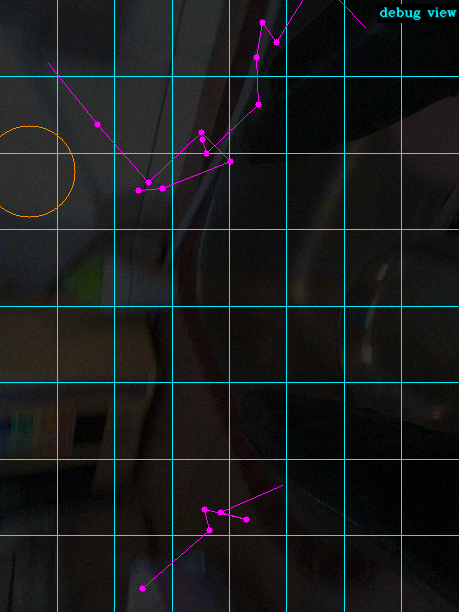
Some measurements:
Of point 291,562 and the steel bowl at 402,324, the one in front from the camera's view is point 291,562.
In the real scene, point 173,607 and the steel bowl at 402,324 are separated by 10.3in, point to point.
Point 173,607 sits 8.5in from the camera.
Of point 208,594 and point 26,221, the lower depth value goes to point 208,594.
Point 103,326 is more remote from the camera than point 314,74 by 14.5in.
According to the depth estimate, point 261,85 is 3.1in from the camera.
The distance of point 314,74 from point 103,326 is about 15.8in.
